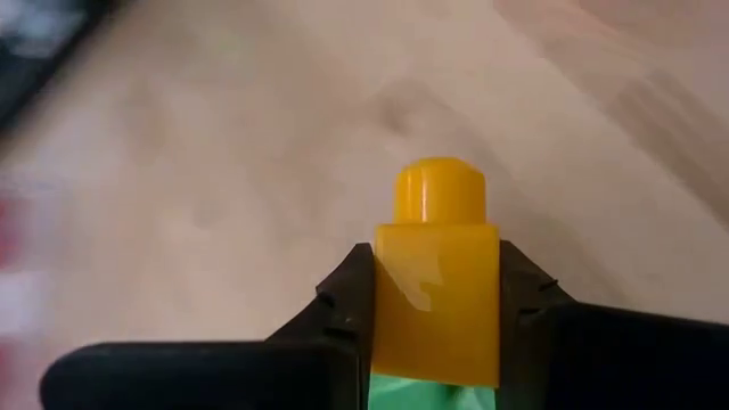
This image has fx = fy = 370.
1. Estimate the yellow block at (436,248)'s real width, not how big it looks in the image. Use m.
0.032 m or so.
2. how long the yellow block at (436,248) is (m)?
0.060 m end to end.
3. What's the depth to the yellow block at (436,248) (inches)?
It's about 3.9 in away.
